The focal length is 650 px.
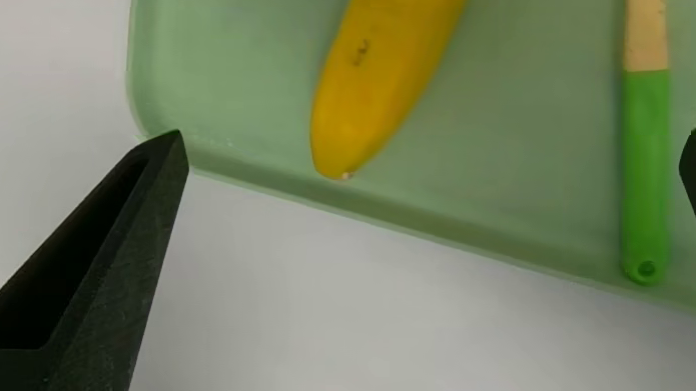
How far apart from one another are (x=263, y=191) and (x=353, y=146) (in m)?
0.061

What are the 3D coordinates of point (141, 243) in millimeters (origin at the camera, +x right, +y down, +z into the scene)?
(-30, 7, 96)

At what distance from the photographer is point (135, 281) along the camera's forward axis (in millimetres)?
94

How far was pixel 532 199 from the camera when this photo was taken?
24.4 cm

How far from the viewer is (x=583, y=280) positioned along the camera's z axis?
0.801 feet

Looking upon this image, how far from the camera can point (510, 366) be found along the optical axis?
0.268m

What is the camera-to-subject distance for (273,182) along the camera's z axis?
27.8 centimetres

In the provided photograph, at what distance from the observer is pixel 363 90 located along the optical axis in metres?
0.218

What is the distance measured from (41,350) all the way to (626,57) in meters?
0.196

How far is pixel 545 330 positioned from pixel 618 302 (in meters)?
0.031

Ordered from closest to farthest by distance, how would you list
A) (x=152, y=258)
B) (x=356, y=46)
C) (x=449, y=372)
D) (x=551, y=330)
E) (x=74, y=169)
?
(x=152, y=258) → (x=356, y=46) → (x=551, y=330) → (x=449, y=372) → (x=74, y=169)

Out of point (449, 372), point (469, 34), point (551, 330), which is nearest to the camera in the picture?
point (469, 34)

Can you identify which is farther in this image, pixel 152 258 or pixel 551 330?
pixel 551 330

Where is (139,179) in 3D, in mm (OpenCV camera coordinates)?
(-31, -2, 99)

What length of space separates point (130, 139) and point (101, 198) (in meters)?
0.213

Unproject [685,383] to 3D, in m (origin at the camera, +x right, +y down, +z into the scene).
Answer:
(0.130, 0.073, 0.246)

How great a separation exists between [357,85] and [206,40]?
8.5 cm

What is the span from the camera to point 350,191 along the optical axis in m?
0.268

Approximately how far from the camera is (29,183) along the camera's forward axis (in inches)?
12.80

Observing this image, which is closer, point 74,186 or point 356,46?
point 356,46

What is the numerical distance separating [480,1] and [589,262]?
106mm

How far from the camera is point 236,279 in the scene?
300mm

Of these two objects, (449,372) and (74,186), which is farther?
(74,186)
